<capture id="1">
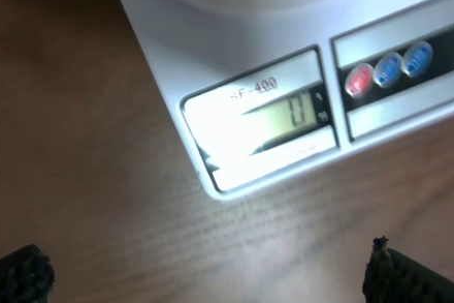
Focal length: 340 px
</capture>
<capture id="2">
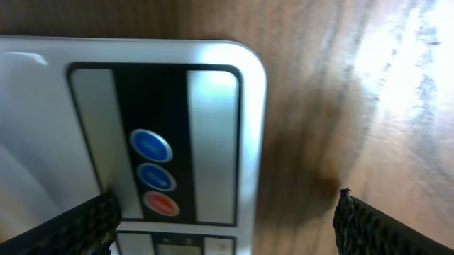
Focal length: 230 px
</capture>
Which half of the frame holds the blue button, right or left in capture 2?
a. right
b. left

b

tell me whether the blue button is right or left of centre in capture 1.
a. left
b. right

b

